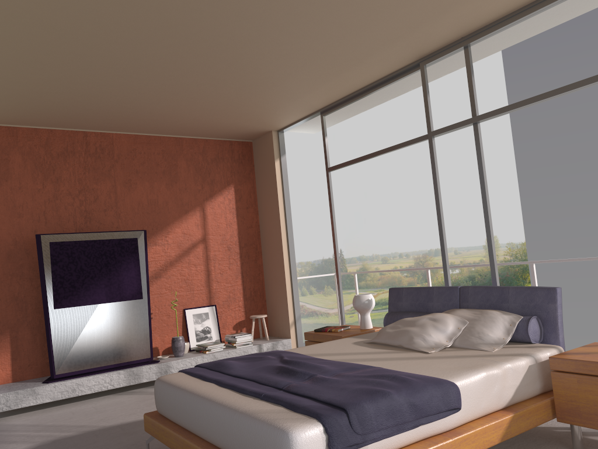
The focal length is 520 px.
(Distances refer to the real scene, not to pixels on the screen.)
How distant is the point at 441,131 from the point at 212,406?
11.0 ft

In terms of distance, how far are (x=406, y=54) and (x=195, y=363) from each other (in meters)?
4.22

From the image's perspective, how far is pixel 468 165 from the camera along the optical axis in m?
23.6

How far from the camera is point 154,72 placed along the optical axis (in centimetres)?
482

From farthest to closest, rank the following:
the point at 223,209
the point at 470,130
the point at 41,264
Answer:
the point at 470,130 → the point at 223,209 → the point at 41,264

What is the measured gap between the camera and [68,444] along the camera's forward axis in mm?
4161

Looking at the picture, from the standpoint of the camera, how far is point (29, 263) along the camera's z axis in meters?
5.89

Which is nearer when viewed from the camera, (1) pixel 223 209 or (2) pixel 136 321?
(2) pixel 136 321

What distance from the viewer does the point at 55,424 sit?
480cm

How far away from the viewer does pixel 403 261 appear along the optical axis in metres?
23.6

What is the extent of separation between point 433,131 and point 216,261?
3562mm

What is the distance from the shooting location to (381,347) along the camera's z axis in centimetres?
400

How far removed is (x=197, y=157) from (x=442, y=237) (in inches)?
147

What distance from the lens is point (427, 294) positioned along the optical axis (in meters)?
4.58

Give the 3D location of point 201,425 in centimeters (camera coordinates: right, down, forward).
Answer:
(-56, 114, 294)

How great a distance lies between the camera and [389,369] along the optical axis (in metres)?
3.19

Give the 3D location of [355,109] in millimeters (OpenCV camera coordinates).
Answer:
(729, -1469, 6628)

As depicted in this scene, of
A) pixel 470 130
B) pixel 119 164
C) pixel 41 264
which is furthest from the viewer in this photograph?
pixel 470 130

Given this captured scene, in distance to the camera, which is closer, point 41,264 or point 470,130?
point 41,264

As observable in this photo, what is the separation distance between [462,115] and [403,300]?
20.9m

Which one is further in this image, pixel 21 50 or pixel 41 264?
pixel 41 264

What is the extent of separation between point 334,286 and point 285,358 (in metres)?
20.3

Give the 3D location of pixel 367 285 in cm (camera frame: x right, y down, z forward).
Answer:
(311, 277, 2370)
